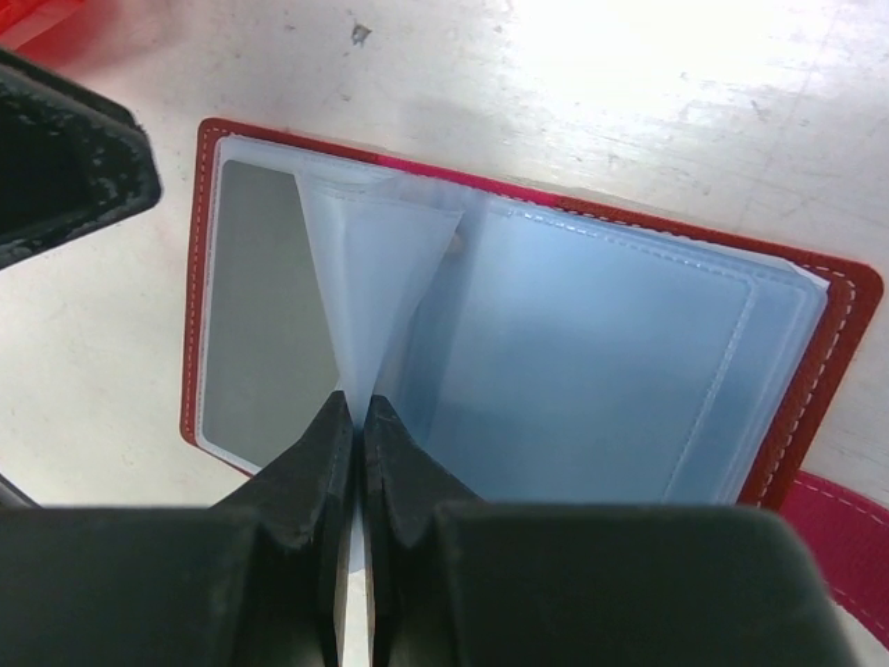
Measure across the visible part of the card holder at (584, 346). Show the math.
True size ≈ 16.2 cm
Opposite edges: (190, 285), (816, 423)
Apparent size = √((816 − 190)² + (423 − 285)²) = 641 px
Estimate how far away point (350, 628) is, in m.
0.192
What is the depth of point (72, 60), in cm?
19.0
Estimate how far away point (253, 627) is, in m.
0.036
